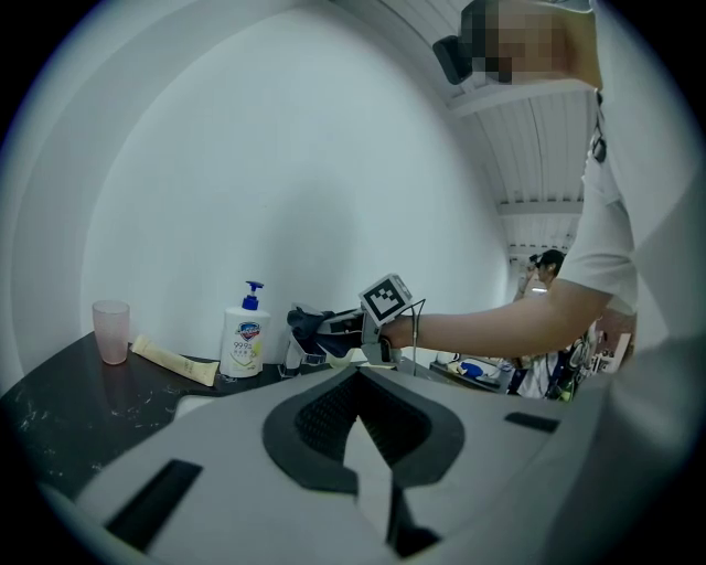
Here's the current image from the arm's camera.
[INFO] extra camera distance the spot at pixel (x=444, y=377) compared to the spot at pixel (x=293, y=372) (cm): 17
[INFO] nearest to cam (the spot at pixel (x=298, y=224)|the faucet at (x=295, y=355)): faucet at (x=295, y=355)
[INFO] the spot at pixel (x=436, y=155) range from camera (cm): 81
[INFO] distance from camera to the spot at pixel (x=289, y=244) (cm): 40
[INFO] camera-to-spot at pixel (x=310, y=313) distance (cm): 32
